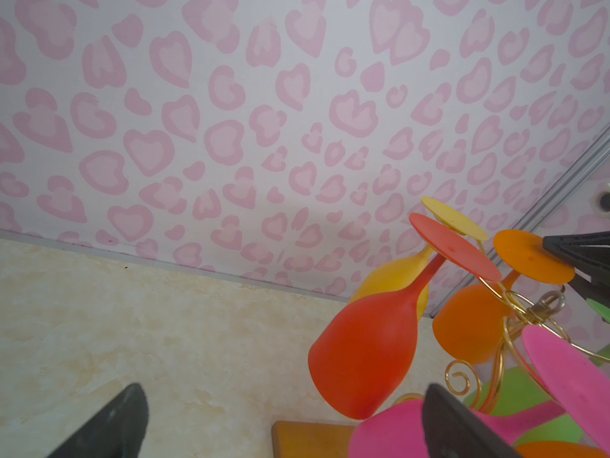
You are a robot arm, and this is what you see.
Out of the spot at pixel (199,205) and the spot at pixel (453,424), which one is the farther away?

The spot at pixel (199,205)

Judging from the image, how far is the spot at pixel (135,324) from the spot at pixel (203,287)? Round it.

0.14 m

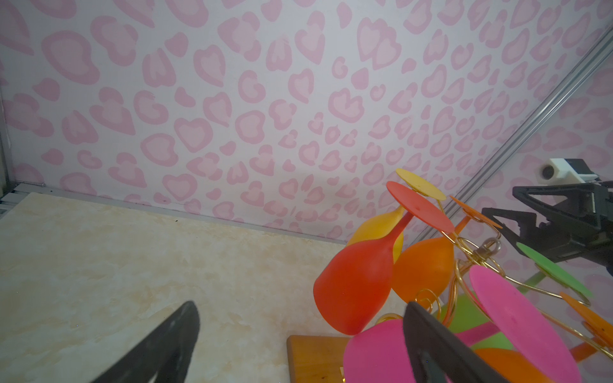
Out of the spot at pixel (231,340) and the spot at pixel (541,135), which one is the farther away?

The spot at pixel (541,135)

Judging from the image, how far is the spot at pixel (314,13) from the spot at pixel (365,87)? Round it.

0.18 m

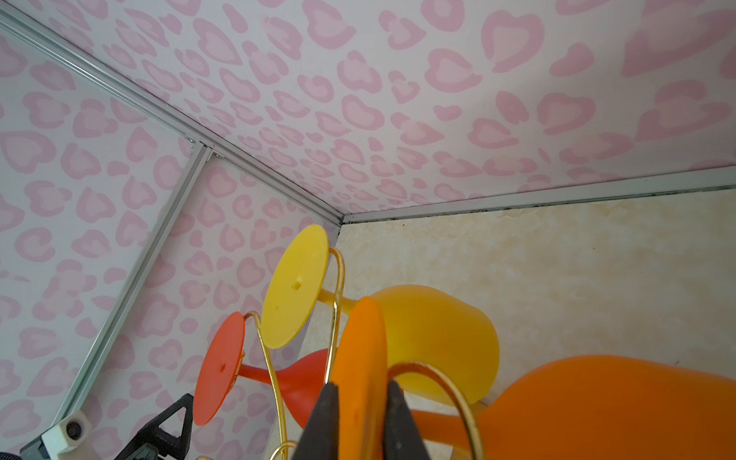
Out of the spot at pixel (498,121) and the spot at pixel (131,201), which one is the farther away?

The spot at pixel (131,201)

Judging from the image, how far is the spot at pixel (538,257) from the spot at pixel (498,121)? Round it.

0.18 m

